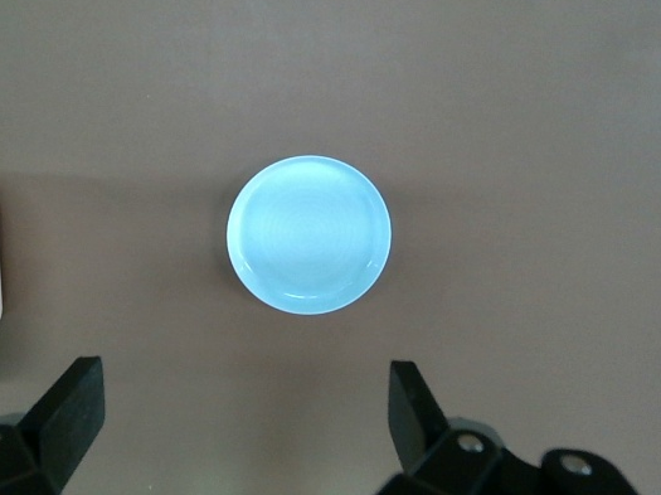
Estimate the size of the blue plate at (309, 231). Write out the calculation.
True size ≈ 18.4 cm
Edges: (227, 235), (389, 235)
Size in pixels = 389 - 227 = 162 px
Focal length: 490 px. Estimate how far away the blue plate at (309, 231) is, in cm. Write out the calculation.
Depth = focal length · true size / size in pixels = 490 · 18.4 / 162 = 55.7 cm
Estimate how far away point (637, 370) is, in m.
0.60
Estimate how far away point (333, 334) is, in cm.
59.0
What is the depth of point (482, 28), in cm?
52.7
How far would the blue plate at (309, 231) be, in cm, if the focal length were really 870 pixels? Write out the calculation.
Depth = focal length · true size / size in pixels = 870 · 18.4 / 162 = 98.8 cm
